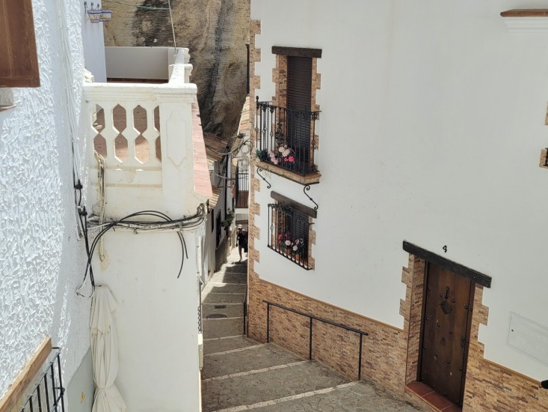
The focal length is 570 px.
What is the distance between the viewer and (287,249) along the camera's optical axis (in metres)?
11.2

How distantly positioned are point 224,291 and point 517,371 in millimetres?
10037

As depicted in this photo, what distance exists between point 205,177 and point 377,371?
5.59m

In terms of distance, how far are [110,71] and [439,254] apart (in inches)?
336

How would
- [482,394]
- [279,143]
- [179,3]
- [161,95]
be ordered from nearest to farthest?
[161,95]
[482,394]
[279,143]
[179,3]

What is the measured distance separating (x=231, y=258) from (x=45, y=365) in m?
19.5

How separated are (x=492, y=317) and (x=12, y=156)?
6435 millimetres

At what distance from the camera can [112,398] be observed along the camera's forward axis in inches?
219

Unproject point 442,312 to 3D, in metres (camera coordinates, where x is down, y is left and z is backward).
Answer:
(1.60, -2.52, -8.80)

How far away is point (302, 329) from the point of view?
1108 cm

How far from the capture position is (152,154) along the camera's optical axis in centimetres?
514

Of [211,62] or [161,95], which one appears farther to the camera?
[211,62]

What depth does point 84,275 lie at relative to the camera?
5.12m

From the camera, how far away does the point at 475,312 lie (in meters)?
7.97

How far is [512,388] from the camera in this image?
762 centimetres

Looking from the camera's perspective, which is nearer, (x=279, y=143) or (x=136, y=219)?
(x=136, y=219)

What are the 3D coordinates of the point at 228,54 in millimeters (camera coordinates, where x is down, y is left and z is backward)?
(-4840, 1463, -17975)

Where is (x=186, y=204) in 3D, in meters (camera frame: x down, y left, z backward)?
(-0.02, 0.81, -5.21)

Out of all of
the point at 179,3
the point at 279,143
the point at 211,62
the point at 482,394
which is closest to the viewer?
the point at 482,394

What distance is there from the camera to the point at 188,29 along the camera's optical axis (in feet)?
51.4

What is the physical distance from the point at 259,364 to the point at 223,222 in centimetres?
1297

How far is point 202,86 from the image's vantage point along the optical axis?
17860mm

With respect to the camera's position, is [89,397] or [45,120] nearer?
[45,120]
